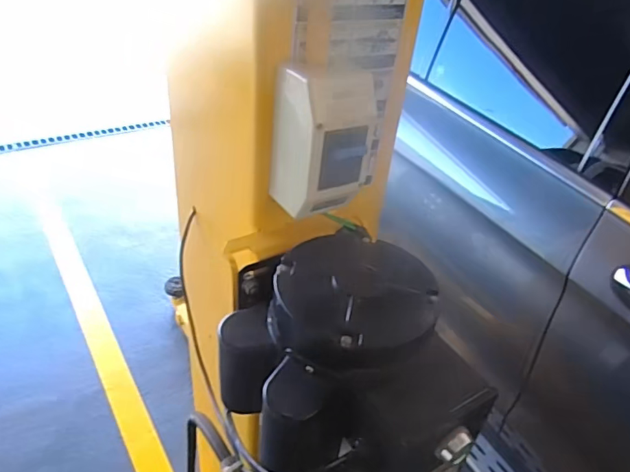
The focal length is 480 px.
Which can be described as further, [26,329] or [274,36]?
[26,329]

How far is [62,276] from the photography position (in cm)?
223.6

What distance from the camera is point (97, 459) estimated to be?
152.6 cm

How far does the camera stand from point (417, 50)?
1394 mm

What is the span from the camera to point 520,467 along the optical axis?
4.305 feet

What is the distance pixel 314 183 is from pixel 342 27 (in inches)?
5.89

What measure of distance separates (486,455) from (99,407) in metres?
1.304

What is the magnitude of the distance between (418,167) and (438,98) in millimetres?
206

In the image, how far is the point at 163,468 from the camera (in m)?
1.563

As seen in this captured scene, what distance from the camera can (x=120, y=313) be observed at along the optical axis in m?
2.071

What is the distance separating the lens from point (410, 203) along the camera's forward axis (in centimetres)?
152.0

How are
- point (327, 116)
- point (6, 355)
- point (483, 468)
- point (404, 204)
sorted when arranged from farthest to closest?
1. point (6, 355)
2. point (404, 204)
3. point (483, 468)
4. point (327, 116)

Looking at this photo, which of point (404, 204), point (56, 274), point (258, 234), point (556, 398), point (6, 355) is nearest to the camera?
point (258, 234)

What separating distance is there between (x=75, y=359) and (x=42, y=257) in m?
0.676

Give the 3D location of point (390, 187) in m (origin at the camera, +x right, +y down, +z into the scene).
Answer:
(0.243, -0.156, 1.547)

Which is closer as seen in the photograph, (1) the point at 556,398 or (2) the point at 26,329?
(1) the point at 556,398

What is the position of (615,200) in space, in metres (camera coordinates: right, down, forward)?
(0.606, -0.071, 0.967)

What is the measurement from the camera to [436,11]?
4.391 feet

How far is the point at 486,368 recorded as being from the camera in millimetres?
1411

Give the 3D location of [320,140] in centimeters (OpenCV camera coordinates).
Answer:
(0.5, -8.3, 41.8)

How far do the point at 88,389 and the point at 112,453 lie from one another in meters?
0.329

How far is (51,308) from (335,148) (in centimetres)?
209.3
